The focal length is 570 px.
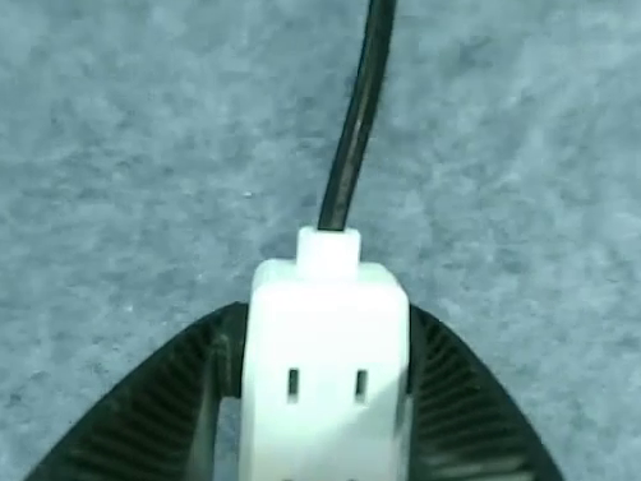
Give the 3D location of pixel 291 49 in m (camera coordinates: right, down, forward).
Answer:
(-0.005, -0.034, 0.101)

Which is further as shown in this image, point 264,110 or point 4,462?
point 4,462

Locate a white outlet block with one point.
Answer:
(324, 387)

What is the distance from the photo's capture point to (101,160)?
107 millimetres

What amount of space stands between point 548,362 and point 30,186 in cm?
11.6

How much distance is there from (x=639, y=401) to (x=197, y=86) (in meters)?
0.125

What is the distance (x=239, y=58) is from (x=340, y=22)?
0.74 inches

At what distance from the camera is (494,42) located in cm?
10.3

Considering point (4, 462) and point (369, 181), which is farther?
point (4, 462)

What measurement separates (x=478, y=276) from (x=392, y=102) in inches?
1.65

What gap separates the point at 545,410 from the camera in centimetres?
14.0

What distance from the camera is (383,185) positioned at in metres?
0.113

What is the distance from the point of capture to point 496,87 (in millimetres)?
107

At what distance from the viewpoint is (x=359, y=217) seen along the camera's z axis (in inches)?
4.54

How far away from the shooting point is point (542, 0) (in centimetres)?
10.1

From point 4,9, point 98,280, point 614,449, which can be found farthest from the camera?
point 614,449

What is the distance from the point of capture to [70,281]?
0.382 ft

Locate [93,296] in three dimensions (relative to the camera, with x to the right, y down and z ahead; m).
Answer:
(-0.047, 0.012, 0.118)
